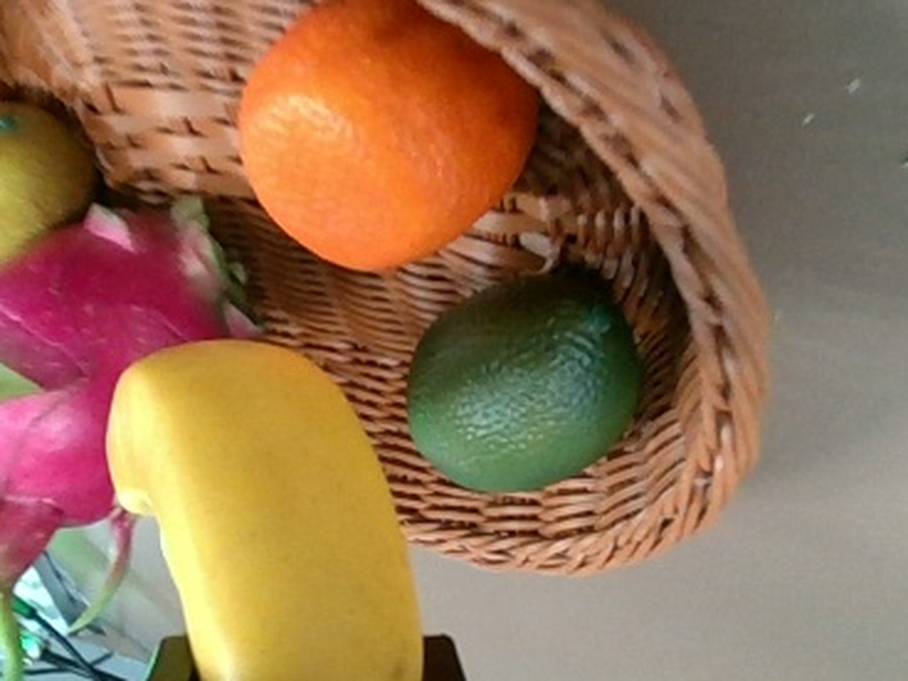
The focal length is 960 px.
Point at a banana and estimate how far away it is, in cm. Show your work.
Position in the image: (284, 608)
Edge pixels: (195, 666), (413, 587)
Apparent size = sqrt((413 - 195)^2 + (666 - 587)^2) = 232 px
Real size ≈ 3.3 cm
Distance from the camera = focal length * real size / apparent size = 960 * 3.3 / 232 = 13.7 cm
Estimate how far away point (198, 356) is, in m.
0.160
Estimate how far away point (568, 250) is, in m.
0.294
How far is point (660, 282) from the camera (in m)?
0.283
